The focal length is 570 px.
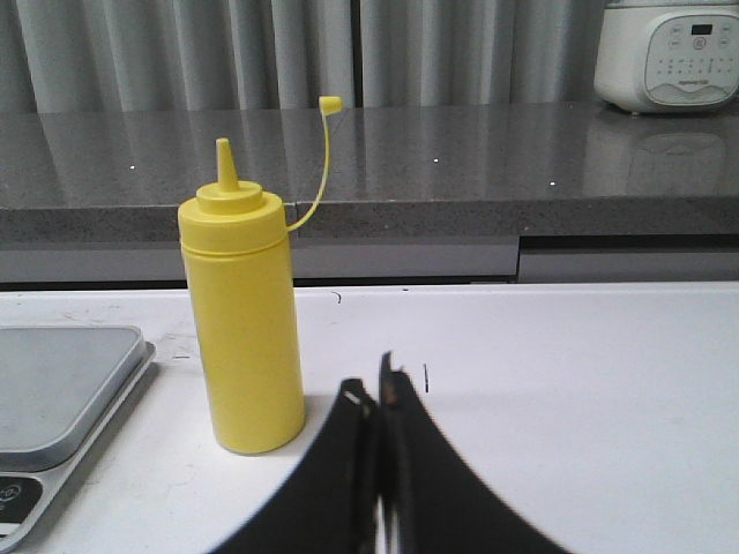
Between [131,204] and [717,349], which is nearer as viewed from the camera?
[717,349]

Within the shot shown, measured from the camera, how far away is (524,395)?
0.424 m

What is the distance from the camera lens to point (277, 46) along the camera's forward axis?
1107mm

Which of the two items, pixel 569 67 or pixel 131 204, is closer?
pixel 131 204

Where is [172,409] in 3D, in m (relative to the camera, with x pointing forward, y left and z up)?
(0.423, 0.143, -0.108)

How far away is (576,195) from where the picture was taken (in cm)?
55.8

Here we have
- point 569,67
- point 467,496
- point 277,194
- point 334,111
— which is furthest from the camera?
point 569,67

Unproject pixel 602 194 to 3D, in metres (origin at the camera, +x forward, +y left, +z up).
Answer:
(0.560, -0.231, 0.068)

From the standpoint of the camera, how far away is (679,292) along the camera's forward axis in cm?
56.4

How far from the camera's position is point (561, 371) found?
1.476ft

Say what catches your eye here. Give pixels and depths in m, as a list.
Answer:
- white cooker [670, 52]: 0.853 m
- bottle [240, 323]: 0.333 m

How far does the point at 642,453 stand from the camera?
0.365m

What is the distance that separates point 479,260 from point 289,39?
71.8 centimetres

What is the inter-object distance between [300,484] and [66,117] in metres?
1.236

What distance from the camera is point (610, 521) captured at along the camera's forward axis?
318mm

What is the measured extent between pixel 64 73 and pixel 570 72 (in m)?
1.009

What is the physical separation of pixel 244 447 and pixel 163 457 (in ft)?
0.178

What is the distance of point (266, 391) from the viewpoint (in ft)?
1.175
